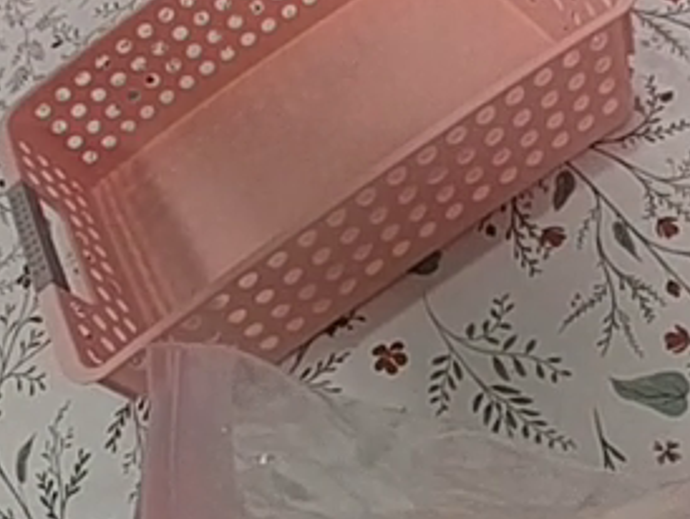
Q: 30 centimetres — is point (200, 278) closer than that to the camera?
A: No.
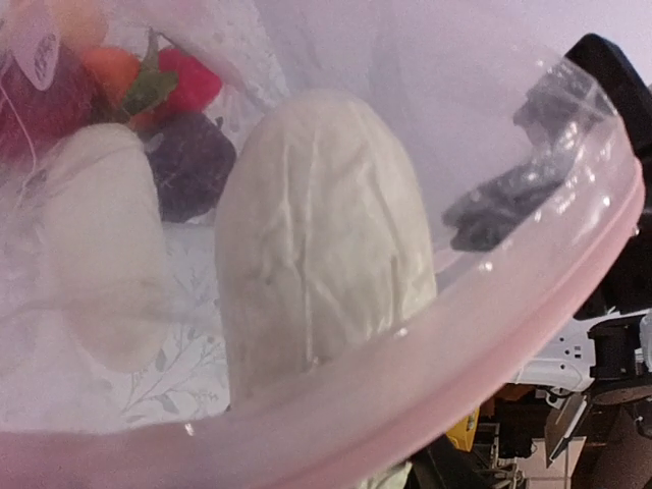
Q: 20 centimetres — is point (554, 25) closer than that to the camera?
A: No.
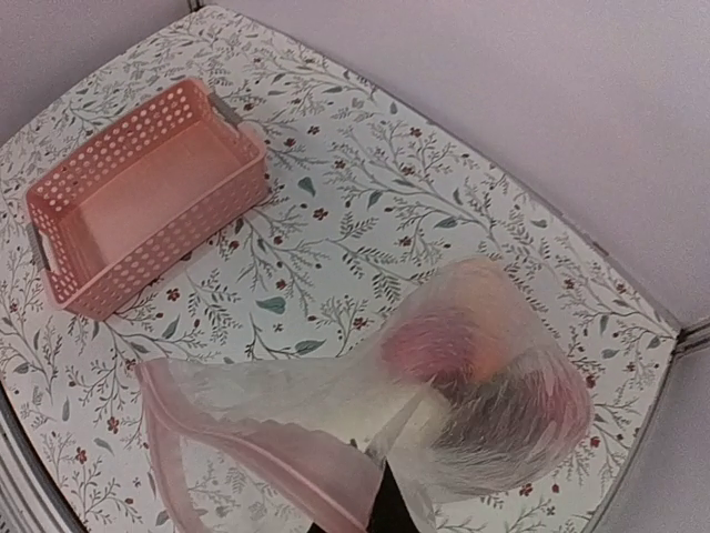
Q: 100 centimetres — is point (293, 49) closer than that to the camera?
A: Yes.
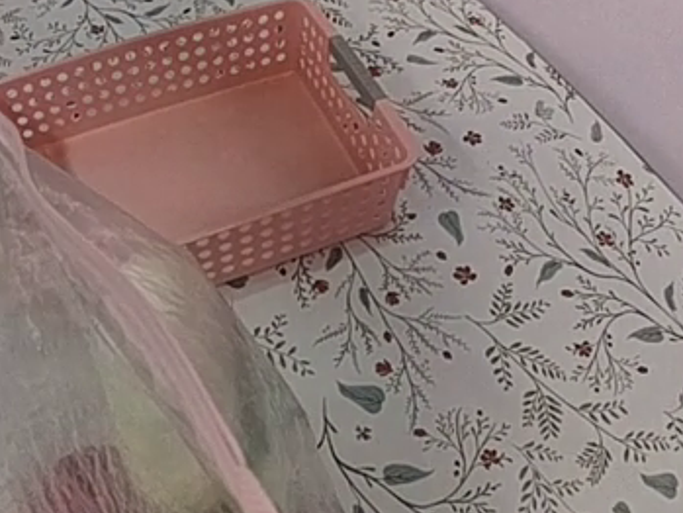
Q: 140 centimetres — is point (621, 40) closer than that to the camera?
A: Yes.
